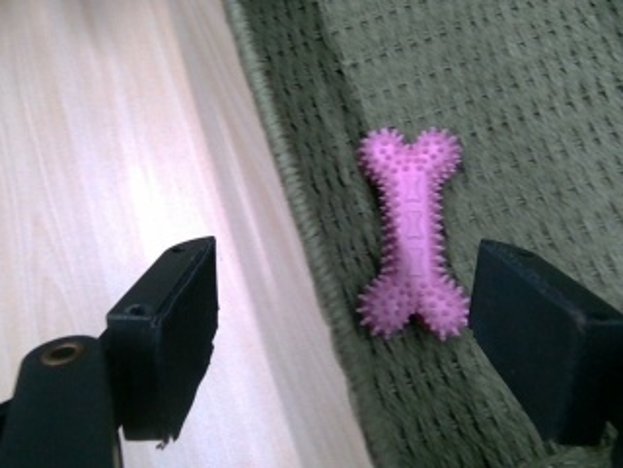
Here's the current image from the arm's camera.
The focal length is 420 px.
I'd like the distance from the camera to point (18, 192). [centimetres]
~28.7 cm.
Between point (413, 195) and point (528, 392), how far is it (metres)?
~0.162 m.
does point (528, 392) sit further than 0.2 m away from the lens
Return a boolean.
False
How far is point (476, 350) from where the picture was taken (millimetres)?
~243 mm.
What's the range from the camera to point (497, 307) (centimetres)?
~9.3 cm.
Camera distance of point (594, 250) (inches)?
~9.9 in.
